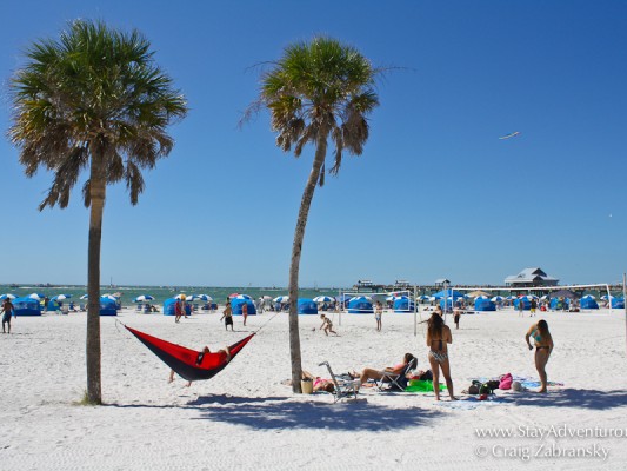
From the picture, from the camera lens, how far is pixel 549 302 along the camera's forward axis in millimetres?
49569

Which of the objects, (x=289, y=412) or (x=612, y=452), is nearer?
(x=612, y=452)

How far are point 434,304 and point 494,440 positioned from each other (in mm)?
42716

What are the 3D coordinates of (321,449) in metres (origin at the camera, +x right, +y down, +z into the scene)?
(0.08, 2.13, 5.31)

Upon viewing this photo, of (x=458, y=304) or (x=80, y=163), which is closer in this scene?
(x=80, y=163)

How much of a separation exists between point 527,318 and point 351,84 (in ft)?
97.6

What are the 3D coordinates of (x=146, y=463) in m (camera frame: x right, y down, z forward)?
(-1.52, 2.07, 4.88)

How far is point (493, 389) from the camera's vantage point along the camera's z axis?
8409 millimetres

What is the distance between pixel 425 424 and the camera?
248 inches

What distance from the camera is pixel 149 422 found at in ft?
21.7

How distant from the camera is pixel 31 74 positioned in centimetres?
755

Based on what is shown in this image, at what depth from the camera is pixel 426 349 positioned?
1538cm

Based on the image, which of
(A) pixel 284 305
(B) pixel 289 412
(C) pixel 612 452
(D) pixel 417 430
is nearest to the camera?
(C) pixel 612 452

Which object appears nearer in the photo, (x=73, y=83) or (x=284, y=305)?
(x=73, y=83)

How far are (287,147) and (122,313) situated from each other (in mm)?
31258

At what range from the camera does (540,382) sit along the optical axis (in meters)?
8.70

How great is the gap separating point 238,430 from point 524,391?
15.5ft

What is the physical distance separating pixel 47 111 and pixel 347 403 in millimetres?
6037

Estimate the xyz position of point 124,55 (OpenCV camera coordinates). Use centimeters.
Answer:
(-275, -261, 780)

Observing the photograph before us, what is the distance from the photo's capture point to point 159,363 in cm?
1247

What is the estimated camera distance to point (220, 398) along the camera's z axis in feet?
27.6

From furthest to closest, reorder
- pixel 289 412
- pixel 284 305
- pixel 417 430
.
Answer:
pixel 284 305 > pixel 289 412 > pixel 417 430

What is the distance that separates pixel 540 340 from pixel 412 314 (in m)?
30.5
